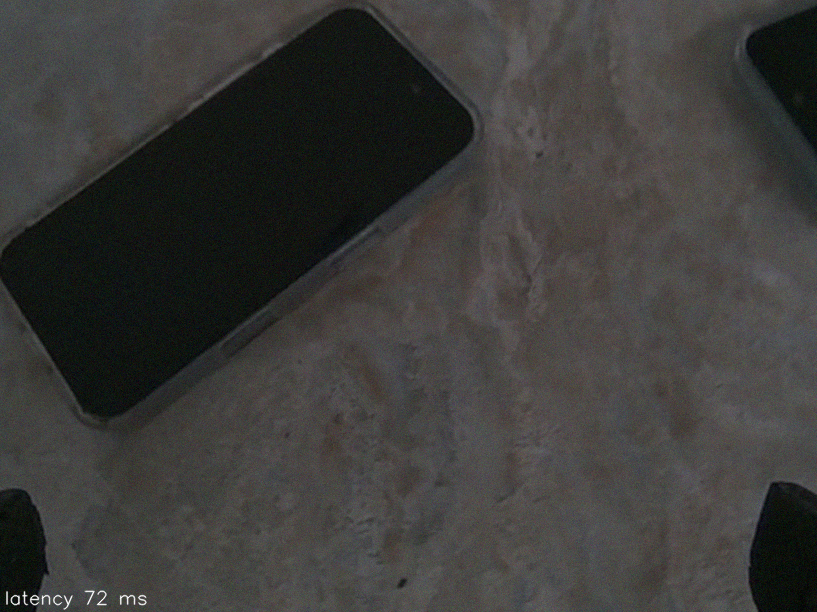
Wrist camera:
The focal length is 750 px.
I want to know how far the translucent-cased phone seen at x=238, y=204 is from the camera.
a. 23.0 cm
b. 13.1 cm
a.

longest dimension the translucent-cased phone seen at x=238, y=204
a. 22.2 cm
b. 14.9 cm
b.

